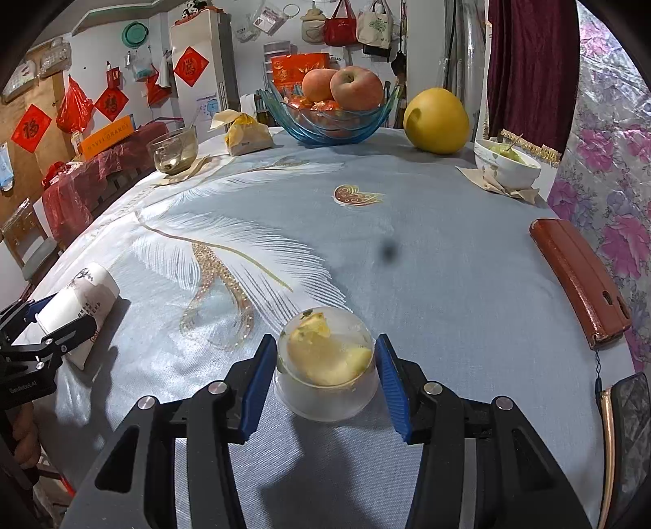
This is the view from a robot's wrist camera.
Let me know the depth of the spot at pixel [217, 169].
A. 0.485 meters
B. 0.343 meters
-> B. 0.343 meters
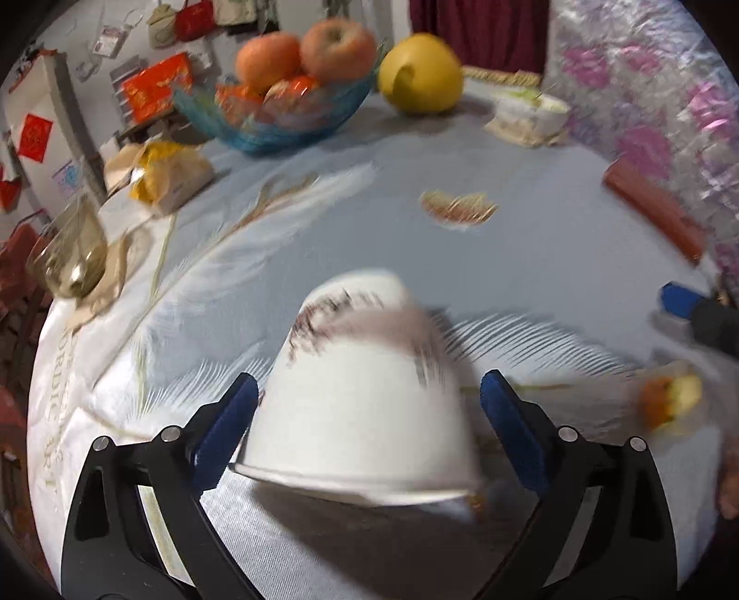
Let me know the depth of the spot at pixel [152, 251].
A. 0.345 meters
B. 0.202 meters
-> B. 0.202 meters
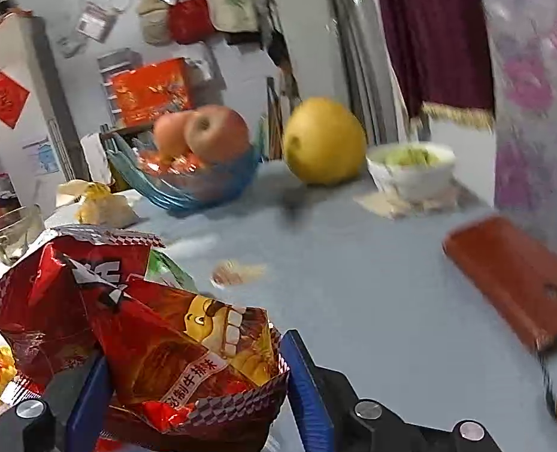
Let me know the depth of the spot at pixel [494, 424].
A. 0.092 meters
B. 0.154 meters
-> B. 0.154 meters
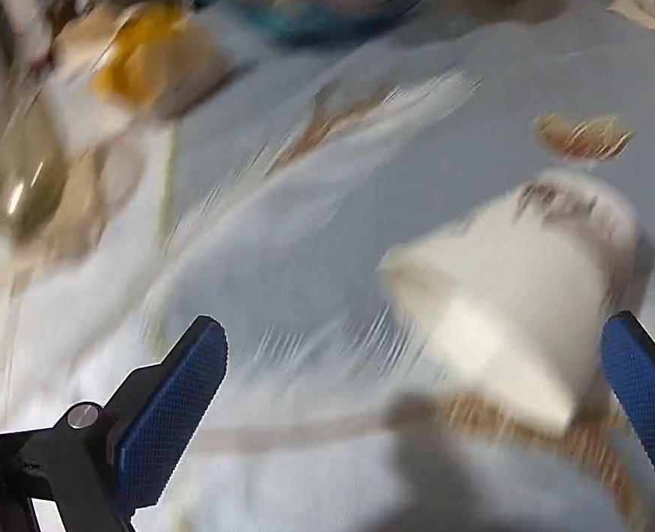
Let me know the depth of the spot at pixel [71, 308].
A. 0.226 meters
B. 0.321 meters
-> A. 0.226 meters
